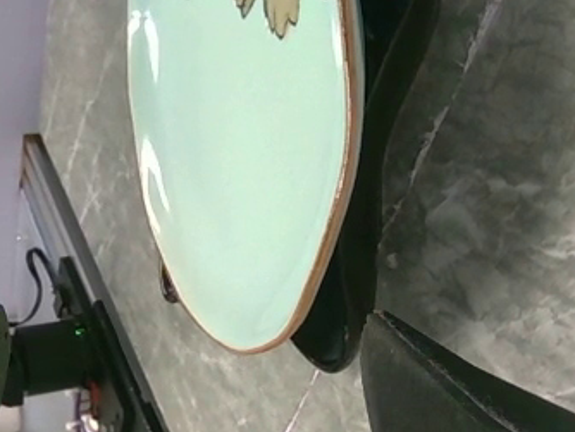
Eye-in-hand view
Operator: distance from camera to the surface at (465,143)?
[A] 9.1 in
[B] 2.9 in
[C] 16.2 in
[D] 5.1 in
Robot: A
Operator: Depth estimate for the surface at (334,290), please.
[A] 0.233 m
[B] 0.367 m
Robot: A
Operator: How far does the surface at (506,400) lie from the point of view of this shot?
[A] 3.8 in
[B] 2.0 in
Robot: A
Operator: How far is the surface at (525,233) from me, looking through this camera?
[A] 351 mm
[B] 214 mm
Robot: B
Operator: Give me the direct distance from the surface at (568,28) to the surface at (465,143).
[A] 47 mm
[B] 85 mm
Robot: A
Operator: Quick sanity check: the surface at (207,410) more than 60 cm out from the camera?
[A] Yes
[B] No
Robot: B
